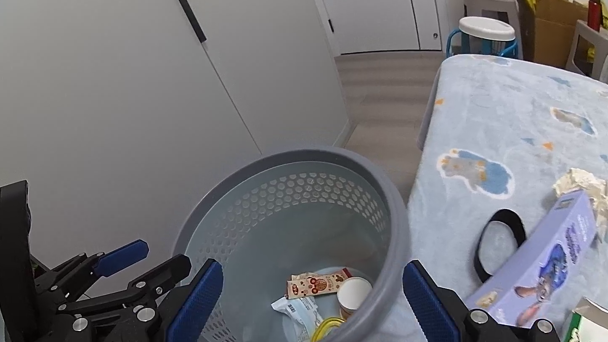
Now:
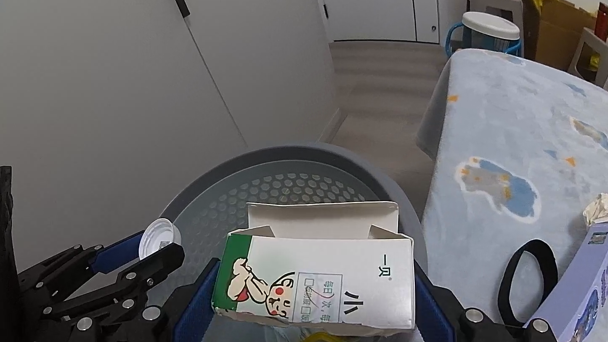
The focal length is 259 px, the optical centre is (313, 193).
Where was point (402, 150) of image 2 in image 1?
[409, 155]
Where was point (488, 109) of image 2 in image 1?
[470, 108]
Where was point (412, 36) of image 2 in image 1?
[415, 45]
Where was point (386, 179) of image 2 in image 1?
[379, 172]
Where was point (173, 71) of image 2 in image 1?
[195, 91]
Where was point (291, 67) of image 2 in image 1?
[300, 82]
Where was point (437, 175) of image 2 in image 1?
[421, 166]
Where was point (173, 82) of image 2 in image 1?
[195, 100]
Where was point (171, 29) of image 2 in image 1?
[191, 53]
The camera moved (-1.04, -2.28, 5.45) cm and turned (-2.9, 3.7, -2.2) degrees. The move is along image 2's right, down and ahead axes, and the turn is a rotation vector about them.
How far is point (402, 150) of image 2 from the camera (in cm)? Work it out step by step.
In image 1: (409, 155)
Lens distortion: small
Corrected for the turn = (409, 155) rotated by (2.9, -3.7, 2.2) degrees = (393, 146)
Parallax in x = 393 - 402 = -9 px, too small to triangulate
Depth ≈ 88.8 cm
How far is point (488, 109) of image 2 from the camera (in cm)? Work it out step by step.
In image 1: (470, 108)
Lens distortion: too large to triangulate
Depth ≈ 25.6 cm
